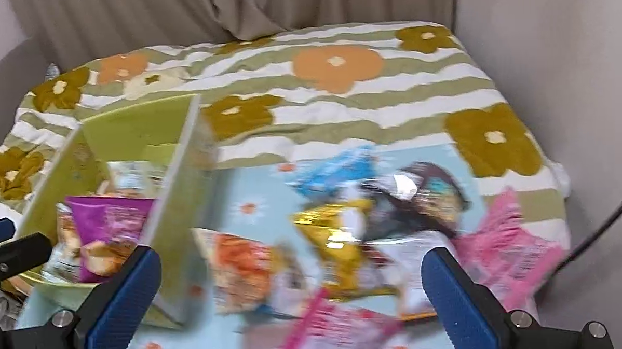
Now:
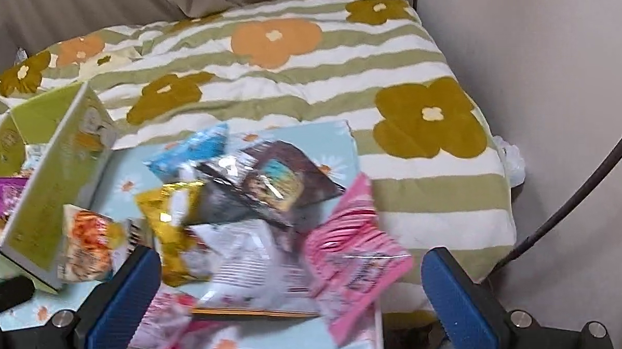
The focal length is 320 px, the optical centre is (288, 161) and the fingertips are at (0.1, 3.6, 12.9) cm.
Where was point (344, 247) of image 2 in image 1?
[508, 245]
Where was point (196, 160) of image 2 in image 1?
[357, 179]
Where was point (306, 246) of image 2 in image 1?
[473, 249]
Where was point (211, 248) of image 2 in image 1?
[393, 260]
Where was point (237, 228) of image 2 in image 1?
[420, 239]
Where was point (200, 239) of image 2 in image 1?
[379, 253]
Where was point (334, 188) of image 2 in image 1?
[466, 202]
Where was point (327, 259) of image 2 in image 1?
[498, 255]
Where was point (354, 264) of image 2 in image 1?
[519, 257]
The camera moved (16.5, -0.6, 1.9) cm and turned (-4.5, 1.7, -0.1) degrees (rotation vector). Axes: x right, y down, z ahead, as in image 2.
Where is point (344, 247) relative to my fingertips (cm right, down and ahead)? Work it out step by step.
In image 1: (508, 245)
Lens distortion: too large to triangulate
Depth by eye ≈ 24.5 cm
Right of the camera ≈ 4.4 cm
Down from the camera ≈ 6.8 cm
From the fingertips = (right, down, depth) - fingertips = (4.4, 6.8, 24.5) - (0.1, 3.6, 12.9) = (4.3, 3.2, 11.6) cm
Would the fingertips close on that exact spot? no
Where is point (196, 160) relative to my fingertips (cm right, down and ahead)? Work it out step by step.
In image 1: (357, 179)
Lens distortion: small
With the camera's turn undone = (357, 179) rotated by (4.5, -1.7, 0.1) degrees = (347, 154)
Shift in x = 347 - 196 = 151 px
Pixels from centre = 347 - 288 = 59 px
Depth = (focal length * move right - pixels from centre * move ahead) / shift = (320 * 16.5 - 59 * 1.9) / 151 = (5280 - 112.1) / 151 = 5167.9 / 151 = 34.2 cm
Right of the camera ≈ -10.1 cm
Down from the camera ≈ -0.1 cm
From the fingertips = (right, down, depth) - fingertips = (-10.1, -0.1, 34.2) - (0.1, 3.6, 12.9) = (-10.2, -3.7, 21.3) cm
Would the fingertips close on that exact spot? no
